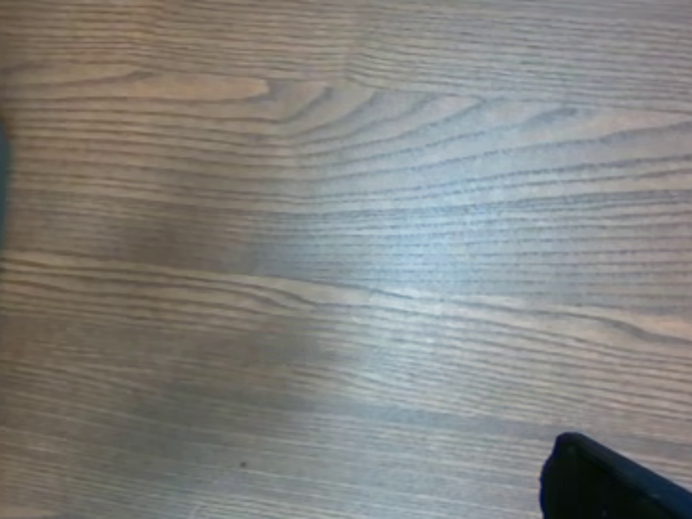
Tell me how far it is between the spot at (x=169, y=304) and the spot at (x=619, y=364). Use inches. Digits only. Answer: 10.8
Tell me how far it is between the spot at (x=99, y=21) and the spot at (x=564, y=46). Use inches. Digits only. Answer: 11.4
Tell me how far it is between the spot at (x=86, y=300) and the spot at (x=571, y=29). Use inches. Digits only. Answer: 13.5
